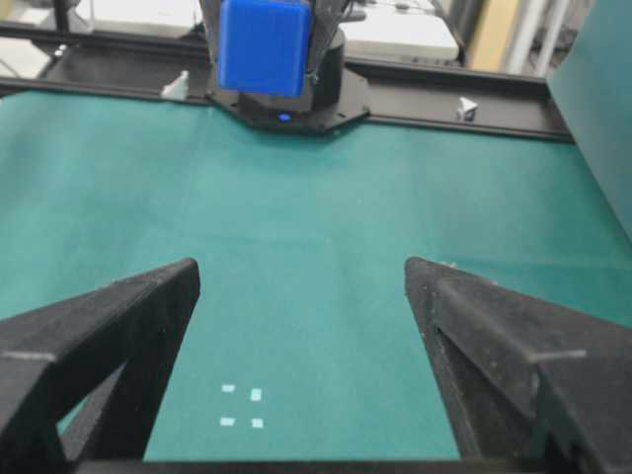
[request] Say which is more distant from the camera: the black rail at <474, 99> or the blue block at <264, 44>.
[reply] The black rail is the farther one.
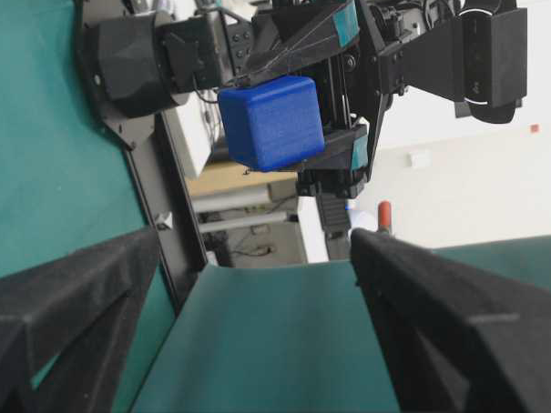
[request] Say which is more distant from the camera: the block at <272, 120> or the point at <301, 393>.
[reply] The point at <301, 393> is the farther one.
